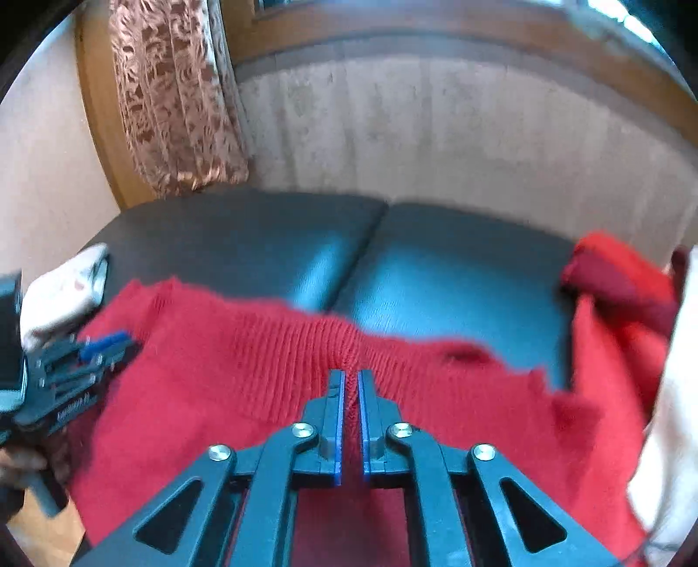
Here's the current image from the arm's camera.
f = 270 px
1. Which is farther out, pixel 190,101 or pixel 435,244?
Pixel 190,101
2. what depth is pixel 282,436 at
73 mm
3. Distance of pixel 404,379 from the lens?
148 mm
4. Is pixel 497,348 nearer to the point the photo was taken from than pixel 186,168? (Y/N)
Y
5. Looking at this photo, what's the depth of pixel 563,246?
312 mm
